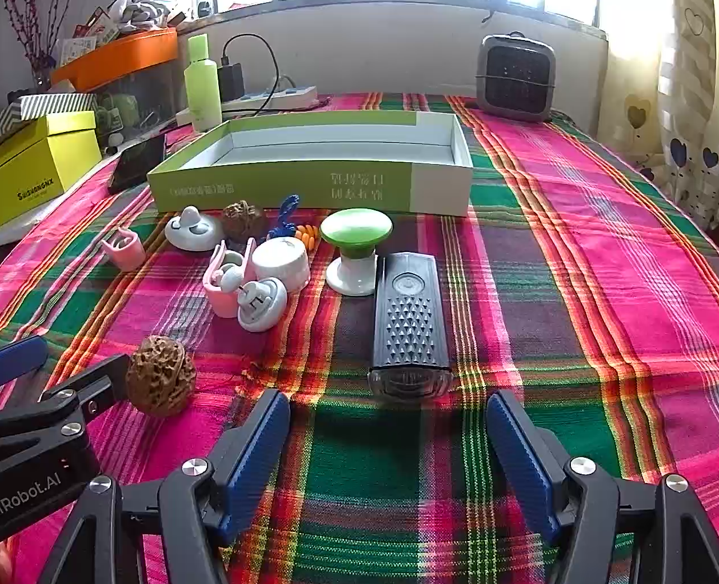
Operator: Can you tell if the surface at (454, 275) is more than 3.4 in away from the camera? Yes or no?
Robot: yes
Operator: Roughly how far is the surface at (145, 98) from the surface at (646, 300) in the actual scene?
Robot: approx. 81.6 cm
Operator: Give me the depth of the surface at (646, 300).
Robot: approx. 15.1 cm
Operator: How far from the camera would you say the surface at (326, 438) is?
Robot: approx. 11.3 cm
